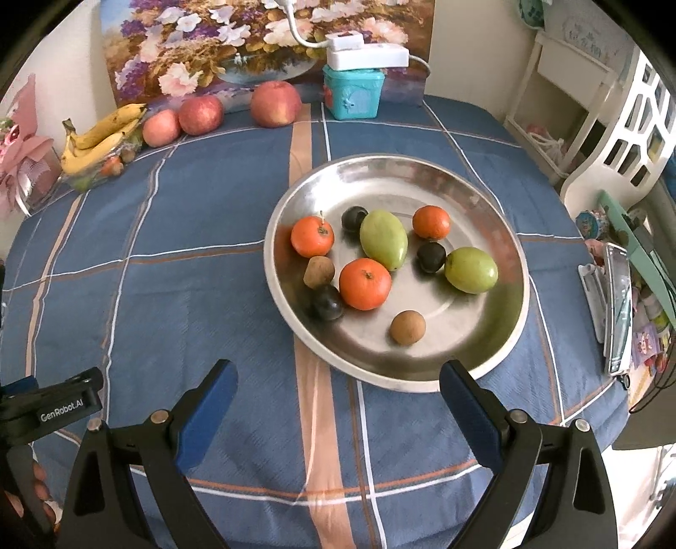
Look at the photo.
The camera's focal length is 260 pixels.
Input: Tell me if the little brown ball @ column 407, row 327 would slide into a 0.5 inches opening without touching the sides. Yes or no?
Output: No
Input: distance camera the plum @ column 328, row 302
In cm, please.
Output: 18.6 centimetres
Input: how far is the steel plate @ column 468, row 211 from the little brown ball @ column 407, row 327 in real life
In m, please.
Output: 0.157 metres
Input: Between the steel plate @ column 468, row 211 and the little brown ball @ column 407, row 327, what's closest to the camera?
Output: The little brown ball
